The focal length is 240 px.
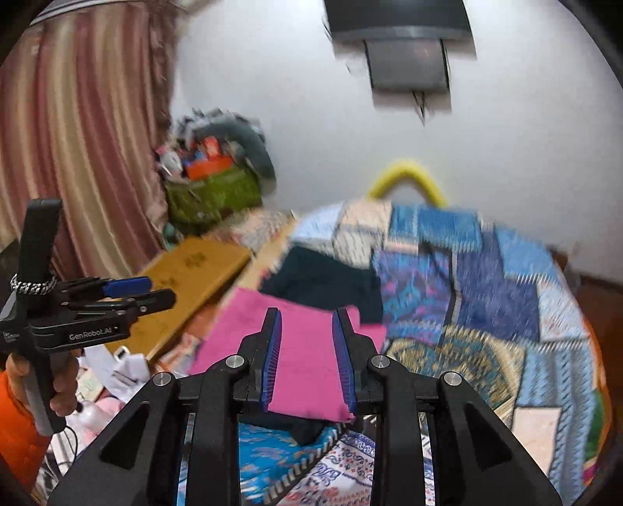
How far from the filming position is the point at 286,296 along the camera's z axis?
411 millimetres

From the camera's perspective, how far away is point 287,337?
335 millimetres

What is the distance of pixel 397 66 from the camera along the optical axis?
81.3cm

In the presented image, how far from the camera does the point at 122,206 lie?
1228 mm

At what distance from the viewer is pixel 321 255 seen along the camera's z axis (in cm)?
44.1

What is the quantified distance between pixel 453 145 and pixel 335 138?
0.670 metres

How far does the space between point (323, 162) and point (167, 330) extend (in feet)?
4.138

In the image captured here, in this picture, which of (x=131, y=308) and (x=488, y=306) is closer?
(x=131, y=308)

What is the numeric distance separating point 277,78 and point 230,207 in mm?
891

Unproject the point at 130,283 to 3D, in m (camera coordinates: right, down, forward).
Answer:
(-0.181, 0.026, 0.202)

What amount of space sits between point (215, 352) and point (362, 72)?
1374 millimetres

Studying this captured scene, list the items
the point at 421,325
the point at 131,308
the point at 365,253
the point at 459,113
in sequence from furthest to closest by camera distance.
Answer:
the point at 459,113
the point at 365,253
the point at 421,325
the point at 131,308

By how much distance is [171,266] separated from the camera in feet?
2.385

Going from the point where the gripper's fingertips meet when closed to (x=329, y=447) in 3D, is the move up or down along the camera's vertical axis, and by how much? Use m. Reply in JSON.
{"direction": "down", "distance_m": 0.177}

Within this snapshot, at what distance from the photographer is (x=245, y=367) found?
75 mm

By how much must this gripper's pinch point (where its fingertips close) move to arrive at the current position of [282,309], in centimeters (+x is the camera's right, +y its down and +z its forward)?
(-3.5, 4.5, 24.8)

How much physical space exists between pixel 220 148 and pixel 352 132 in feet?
2.660

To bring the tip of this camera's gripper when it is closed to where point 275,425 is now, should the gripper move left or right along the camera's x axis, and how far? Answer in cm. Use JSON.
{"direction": "left", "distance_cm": 3.8}

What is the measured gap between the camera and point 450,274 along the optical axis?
1.474ft

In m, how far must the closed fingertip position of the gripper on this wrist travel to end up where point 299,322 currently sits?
0.232

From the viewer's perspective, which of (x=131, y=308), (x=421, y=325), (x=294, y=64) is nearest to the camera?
(x=131, y=308)

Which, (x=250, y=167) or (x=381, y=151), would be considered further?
(x=250, y=167)

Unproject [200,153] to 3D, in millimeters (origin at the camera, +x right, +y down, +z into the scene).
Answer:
(-681, -691, 1366)

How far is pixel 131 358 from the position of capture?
39.6 cm

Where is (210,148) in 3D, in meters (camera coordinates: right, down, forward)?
(-0.574, -0.669, 1.281)

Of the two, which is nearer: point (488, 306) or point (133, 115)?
point (488, 306)

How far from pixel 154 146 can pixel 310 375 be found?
6.215 ft
